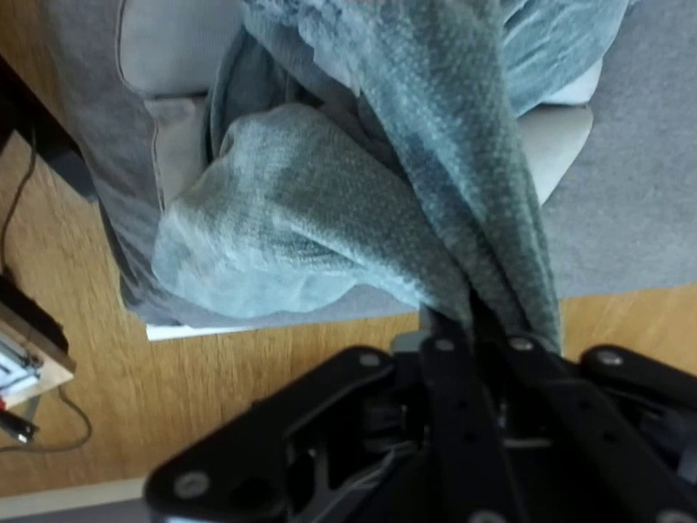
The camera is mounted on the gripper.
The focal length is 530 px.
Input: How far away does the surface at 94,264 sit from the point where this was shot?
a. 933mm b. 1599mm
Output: b
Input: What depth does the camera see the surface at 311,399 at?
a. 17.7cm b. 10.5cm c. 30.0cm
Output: b
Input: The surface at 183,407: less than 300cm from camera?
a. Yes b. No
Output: a
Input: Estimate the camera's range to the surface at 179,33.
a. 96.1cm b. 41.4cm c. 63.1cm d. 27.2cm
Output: c
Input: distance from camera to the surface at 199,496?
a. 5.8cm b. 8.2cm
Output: b
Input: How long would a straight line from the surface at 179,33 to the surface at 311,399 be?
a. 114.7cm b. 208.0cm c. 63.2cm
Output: c
